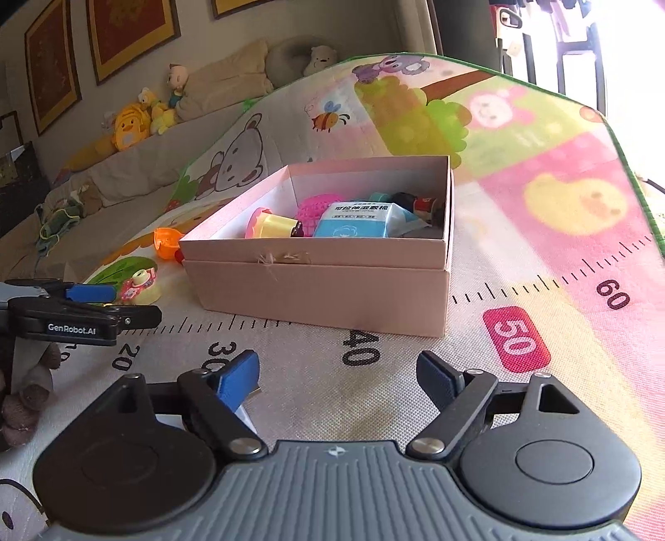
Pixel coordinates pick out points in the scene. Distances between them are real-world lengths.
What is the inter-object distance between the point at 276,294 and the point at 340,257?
60 mm

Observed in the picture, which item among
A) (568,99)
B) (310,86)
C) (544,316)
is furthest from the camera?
(310,86)

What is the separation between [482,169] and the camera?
365 mm

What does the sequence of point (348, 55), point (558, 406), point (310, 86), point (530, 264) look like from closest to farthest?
point (558, 406)
point (530, 264)
point (310, 86)
point (348, 55)

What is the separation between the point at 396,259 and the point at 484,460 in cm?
12.6

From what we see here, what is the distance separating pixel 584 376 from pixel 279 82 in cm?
138.7

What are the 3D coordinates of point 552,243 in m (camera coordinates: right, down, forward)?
(0.201, -0.034, 0.236)

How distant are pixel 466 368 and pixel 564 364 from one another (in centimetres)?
6.5

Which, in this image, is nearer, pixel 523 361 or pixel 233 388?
pixel 233 388

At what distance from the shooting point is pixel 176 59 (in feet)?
3.796

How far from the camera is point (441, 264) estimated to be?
158mm

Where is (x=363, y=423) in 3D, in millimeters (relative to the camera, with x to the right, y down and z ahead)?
(14, 75, 150)

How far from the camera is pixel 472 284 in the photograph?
0.226 m

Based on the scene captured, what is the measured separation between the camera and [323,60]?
3.543 ft

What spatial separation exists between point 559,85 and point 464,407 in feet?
11.820

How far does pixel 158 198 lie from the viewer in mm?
1098

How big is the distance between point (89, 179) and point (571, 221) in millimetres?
2099

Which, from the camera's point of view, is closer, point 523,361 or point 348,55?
point 523,361

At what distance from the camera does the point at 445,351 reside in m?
0.179

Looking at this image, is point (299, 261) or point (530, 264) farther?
point (530, 264)

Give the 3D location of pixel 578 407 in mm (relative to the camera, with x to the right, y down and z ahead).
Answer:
(67, 35, 60)

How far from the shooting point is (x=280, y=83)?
1112mm

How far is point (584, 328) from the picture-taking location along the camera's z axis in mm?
159
